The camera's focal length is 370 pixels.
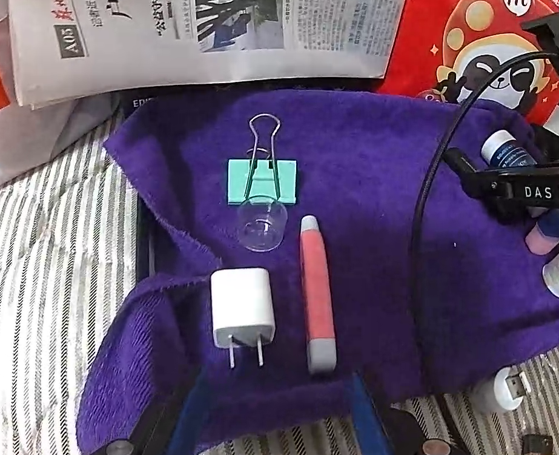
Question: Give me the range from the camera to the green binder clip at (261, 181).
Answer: The camera sees the green binder clip at (261, 181) at a depth of 22.5 centimeters.

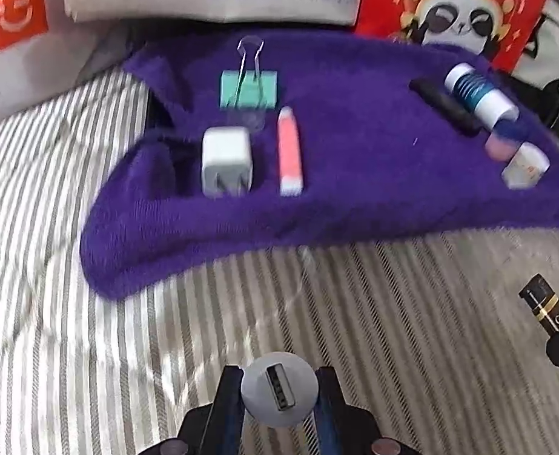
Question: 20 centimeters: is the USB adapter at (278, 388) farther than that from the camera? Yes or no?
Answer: no

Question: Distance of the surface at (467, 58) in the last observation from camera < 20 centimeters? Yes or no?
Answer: no

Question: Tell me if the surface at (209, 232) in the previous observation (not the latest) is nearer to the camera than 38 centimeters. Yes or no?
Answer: yes

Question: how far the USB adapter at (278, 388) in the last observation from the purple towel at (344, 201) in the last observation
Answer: The vector from the USB adapter at (278, 388) in the last observation to the purple towel at (344, 201) in the last observation has a length of 10.6 centimeters.

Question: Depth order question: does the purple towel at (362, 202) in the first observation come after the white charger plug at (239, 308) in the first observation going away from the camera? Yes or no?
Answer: yes

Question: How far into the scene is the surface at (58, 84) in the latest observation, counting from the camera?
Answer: The distance between the lens and the surface at (58, 84) in the latest observation is 27.1 centimeters.

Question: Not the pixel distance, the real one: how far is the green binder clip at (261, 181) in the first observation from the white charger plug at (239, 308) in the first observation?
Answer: The direct distance between the green binder clip at (261, 181) in the first observation and the white charger plug at (239, 308) in the first observation works out to 9.3 centimeters.

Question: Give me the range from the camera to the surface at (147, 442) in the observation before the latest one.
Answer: The surface at (147, 442) in the observation before the latest one is at a depth of 7.2 centimeters.

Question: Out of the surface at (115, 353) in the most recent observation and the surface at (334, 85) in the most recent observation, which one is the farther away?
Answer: Between the surface at (334, 85) in the most recent observation and the surface at (115, 353) in the most recent observation, the one that lies farther from the camera is the surface at (334, 85) in the most recent observation.

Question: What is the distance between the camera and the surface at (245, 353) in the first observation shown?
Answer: Measured from the camera, the surface at (245, 353) in the first observation shown is 16.9 centimeters away.

